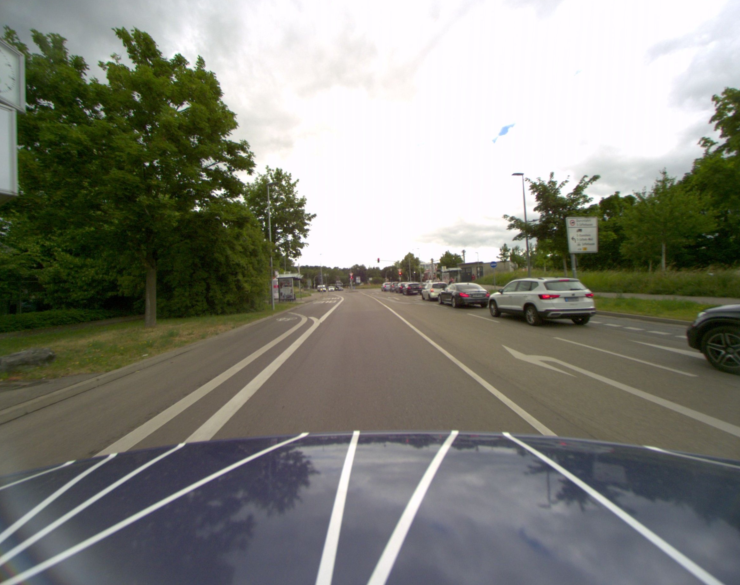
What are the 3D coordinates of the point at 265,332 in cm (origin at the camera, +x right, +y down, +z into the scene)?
(-387, 146, 1057)

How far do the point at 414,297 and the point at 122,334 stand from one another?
25.0m

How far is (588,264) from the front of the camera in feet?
111

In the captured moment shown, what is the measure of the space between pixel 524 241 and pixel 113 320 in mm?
25219

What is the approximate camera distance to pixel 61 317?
46.3 feet

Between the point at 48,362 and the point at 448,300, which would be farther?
the point at 448,300

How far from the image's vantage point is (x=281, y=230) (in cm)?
2627

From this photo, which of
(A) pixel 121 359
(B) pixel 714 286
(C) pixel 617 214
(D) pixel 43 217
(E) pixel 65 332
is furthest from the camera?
(C) pixel 617 214

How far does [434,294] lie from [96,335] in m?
19.2

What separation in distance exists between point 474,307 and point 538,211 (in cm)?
612

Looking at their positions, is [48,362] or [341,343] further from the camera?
[341,343]

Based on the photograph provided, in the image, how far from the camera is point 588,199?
16873mm

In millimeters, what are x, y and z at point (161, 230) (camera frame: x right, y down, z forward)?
(-7108, -2122, 9528)

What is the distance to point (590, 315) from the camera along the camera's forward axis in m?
8.83

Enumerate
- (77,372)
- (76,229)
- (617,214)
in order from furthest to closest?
1. (617,214)
2. (76,229)
3. (77,372)

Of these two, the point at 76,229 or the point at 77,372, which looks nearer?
the point at 77,372

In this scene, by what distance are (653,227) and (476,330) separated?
55.3 feet

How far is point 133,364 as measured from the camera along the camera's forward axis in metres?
5.97

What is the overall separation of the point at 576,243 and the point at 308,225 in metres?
18.3

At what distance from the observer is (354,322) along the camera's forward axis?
1258 cm

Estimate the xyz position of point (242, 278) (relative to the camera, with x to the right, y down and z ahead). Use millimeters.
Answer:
(-6782, -768, 15122)

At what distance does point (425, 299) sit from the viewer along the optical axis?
2459 centimetres

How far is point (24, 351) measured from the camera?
7428 millimetres
